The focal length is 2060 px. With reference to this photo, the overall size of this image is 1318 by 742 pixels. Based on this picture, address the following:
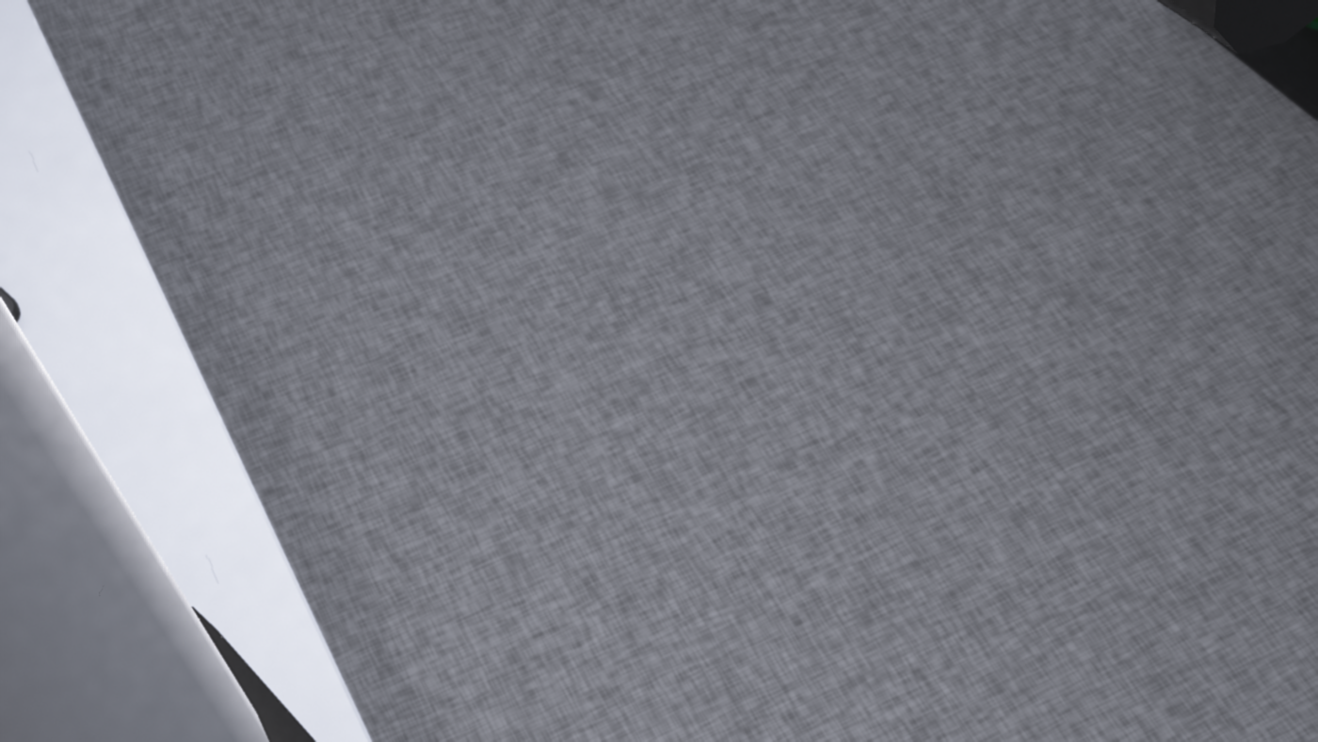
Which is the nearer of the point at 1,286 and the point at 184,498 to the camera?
the point at 184,498

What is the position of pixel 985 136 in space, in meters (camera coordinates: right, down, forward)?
(0.325, -0.234, 2.057)

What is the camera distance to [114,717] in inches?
23.28

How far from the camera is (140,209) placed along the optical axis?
201.1cm

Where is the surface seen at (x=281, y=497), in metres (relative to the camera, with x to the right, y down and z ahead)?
(-0.331, 0.111, 1.806)

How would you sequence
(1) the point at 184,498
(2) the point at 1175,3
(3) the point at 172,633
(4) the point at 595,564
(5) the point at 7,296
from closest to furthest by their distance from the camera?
(2) the point at 1175,3
(3) the point at 172,633
(1) the point at 184,498
(5) the point at 7,296
(4) the point at 595,564

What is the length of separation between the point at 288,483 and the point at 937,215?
2.197 ft

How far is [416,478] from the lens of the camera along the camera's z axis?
181.6cm

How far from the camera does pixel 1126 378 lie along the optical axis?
187.4cm

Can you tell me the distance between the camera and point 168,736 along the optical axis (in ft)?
2.03

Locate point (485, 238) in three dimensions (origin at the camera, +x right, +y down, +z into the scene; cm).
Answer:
(-16.7, -12.7, 198.3)

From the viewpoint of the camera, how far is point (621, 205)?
200.7 cm

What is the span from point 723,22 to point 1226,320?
0.61 meters

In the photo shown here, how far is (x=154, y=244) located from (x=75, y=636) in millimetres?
1480

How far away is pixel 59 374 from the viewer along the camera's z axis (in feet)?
3.65

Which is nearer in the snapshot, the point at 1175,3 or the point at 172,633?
the point at 1175,3

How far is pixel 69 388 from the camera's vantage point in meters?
1.11

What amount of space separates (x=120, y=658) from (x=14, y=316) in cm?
59.7

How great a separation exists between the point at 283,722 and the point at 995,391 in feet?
4.00

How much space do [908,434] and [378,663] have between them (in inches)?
20.01

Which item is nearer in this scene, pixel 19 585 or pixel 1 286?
pixel 19 585

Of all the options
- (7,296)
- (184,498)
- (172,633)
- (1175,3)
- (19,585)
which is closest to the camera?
(1175,3)

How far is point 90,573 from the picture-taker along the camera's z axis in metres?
0.55
